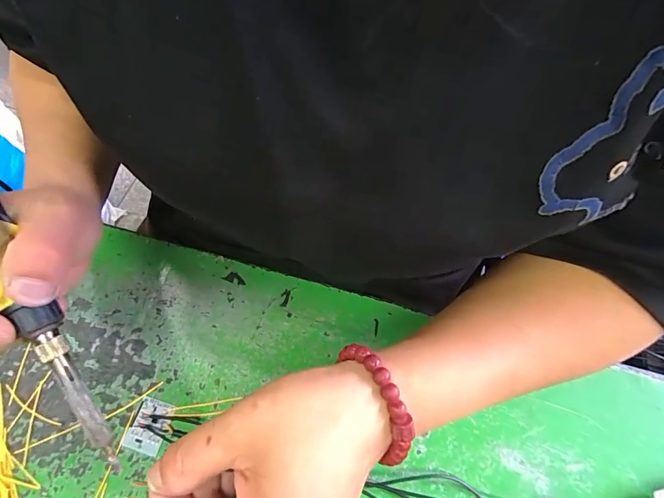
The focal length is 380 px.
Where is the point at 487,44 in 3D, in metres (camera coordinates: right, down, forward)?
(0.051, -0.069, 0.137)

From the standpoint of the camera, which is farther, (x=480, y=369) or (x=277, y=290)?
(x=277, y=290)

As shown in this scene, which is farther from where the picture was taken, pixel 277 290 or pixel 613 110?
pixel 277 290

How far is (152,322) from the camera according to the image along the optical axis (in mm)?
281

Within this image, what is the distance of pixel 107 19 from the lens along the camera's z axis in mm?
160

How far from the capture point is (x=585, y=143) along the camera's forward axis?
5.93 inches

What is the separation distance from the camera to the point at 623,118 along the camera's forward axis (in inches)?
5.53

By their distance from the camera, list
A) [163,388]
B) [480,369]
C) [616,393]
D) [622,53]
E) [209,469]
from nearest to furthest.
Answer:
[622,53], [209,469], [480,369], [163,388], [616,393]

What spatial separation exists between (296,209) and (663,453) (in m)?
0.302

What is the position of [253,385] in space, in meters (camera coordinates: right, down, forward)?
(-0.058, 0.098, 0.269)

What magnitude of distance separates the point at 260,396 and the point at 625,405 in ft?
0.921

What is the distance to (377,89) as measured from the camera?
153 mm

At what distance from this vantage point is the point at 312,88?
156 millimetres

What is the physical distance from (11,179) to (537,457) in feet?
2.983

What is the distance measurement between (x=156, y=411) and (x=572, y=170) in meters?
0.269

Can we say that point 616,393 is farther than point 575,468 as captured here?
Yes

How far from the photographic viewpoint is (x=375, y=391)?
0.177 m

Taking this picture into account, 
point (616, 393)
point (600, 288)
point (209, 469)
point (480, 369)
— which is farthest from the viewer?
point (616, 393)

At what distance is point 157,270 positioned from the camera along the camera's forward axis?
0.305 metres

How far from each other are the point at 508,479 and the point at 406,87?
25.2 centimetres

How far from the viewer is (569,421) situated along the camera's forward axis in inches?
11.37

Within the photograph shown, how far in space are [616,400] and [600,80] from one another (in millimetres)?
262

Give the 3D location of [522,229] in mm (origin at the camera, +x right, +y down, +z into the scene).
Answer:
(81, -9, 178)
